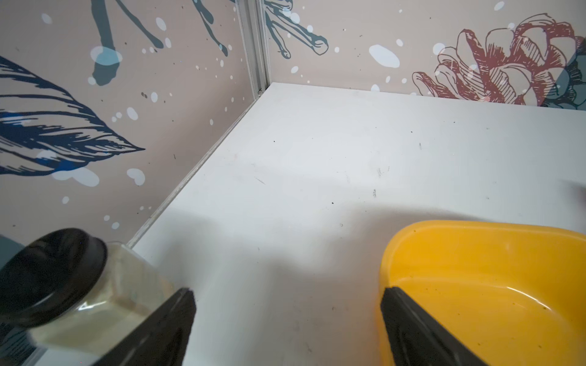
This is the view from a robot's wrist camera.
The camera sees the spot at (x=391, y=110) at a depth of 362 mm.
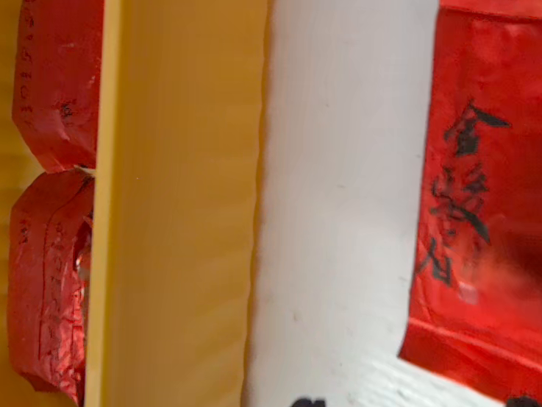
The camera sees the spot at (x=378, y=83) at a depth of 155 mm.
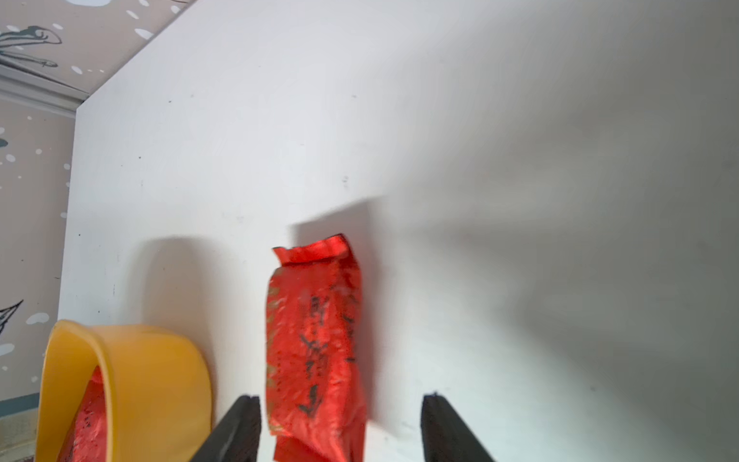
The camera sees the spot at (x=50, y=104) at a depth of 482 mm.
